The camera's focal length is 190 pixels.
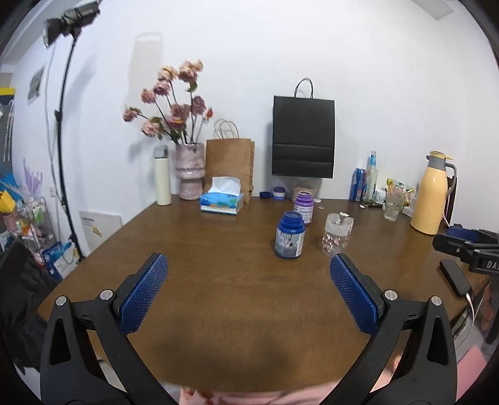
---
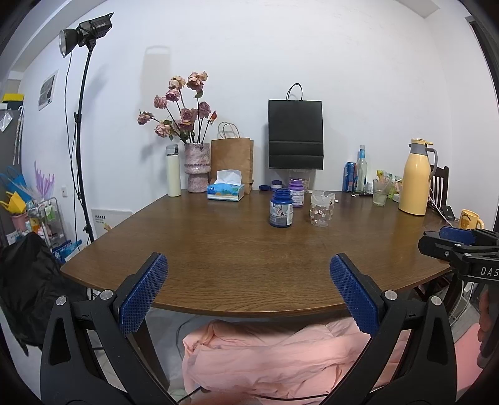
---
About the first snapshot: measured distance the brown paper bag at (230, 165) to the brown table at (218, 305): 59.0 cm.
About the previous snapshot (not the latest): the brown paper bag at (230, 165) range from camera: 77.7 cm.
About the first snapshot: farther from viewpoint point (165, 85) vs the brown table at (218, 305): Point (165, 85).
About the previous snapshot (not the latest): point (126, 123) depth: 78.9 cm.
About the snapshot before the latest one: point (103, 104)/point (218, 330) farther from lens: Point (103, 104).
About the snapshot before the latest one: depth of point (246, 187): 77.5 cm.
